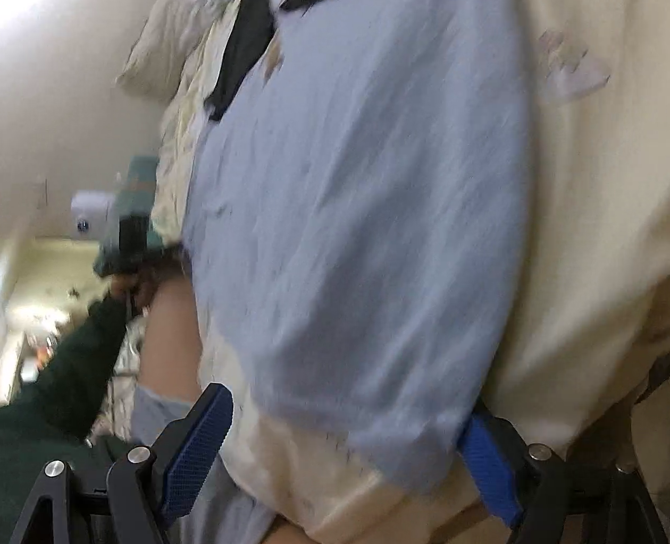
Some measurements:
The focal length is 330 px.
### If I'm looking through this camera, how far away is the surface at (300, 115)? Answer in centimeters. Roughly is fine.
21 centimeters

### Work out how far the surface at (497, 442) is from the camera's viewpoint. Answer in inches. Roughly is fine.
3 inches

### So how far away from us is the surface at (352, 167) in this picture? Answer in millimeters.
137 millimeters

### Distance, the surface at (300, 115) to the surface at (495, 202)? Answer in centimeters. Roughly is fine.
17 centimeters

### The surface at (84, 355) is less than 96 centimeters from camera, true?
yes

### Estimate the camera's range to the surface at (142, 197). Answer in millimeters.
900 millimeters

